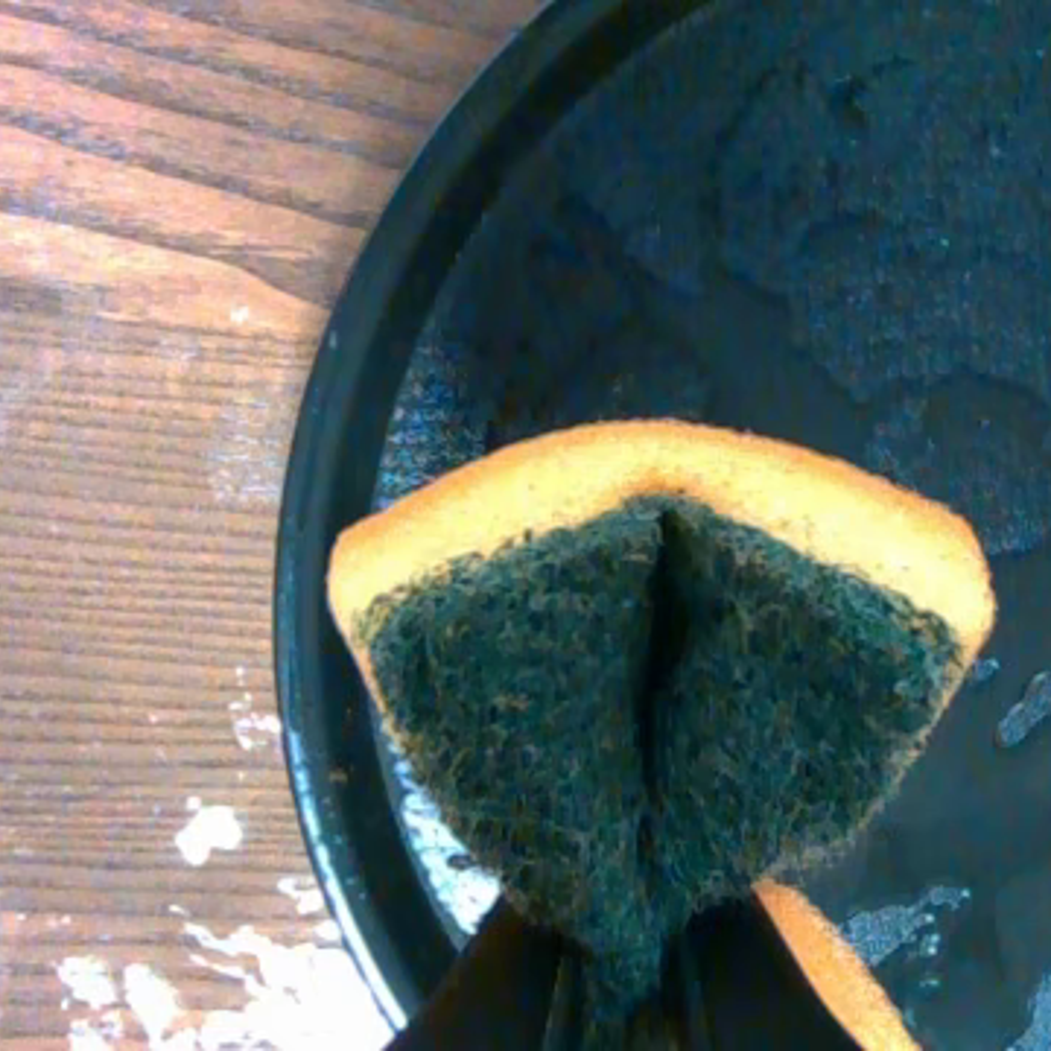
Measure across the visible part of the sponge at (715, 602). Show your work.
Actual size ~ 4.0 cm
Endpoints: (442, 804), (879, 482)
Size in pixels = sqrt((879 - 442)**2 + (804 - 482)**2) = 543 px
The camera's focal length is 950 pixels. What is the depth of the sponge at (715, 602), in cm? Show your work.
Distance = focal length * actual size / size in pixels = 950 * 4.0 / 543 = 7.0 cm
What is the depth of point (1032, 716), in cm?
25.1
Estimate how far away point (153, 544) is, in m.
0.20
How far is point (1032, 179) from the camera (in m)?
0.24
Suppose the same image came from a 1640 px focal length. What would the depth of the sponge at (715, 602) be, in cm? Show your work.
Distance = focal length * actual size / size in pixels = 1640 * 4.0 / 543 = 12.1 cm
